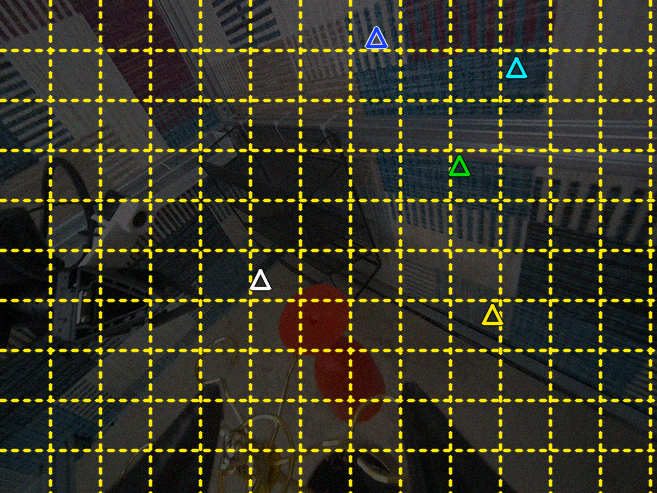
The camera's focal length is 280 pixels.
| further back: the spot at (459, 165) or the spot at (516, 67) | The spot at (459, 165) |
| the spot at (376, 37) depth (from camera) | 32.5 cm |
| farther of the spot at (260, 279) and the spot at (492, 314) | The spot at (260, 279) |
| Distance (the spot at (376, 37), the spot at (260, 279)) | 64.9 cm |
